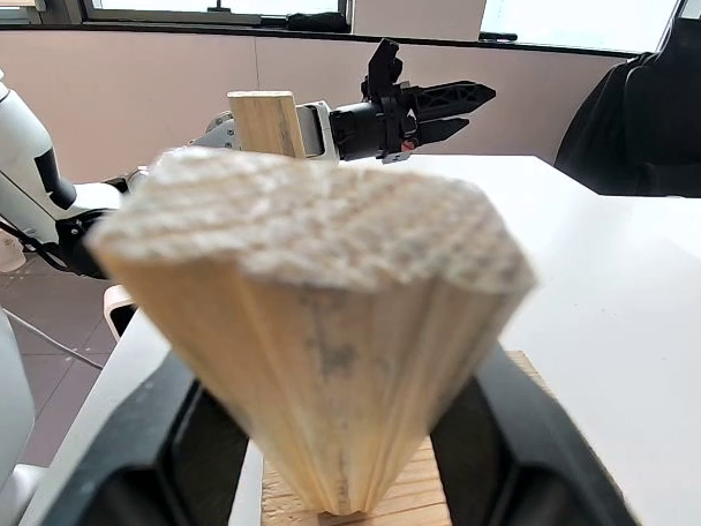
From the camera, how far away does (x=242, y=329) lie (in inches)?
2.06

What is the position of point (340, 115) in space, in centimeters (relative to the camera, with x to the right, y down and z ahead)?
(-0.9, -13.6, 33.7)

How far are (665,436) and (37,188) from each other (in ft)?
1.861

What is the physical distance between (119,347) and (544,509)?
0.389 m

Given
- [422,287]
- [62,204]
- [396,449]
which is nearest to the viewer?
[422,287]

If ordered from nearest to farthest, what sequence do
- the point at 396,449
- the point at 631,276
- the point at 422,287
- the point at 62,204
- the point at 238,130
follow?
the point at 422,287, the point at 396,449, the point at 238,130, the point at 62,204, the point at 631,276

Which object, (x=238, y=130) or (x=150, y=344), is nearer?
(x=238, y=130)

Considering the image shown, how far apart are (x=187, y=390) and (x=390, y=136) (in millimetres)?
313

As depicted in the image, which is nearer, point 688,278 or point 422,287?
point 422,287

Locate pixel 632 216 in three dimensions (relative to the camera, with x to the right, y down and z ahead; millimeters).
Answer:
(513, -84, 648)

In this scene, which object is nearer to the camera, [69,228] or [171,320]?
[171,320]

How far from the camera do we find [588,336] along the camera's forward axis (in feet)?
1.241

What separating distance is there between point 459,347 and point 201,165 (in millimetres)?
53

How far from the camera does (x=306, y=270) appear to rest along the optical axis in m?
0.048

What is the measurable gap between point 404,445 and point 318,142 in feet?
0.982

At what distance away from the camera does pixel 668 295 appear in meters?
0.449

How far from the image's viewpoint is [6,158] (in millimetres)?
278

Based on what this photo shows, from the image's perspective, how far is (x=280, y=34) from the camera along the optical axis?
4.173 feet

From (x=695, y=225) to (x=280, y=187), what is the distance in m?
0.857

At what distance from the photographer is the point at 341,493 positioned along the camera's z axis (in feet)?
0.297

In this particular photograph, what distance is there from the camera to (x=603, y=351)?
361 millimetres

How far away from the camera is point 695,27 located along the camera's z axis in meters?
1.130

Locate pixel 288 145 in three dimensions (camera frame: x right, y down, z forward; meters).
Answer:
(-0.042, -0.079, 0.245)
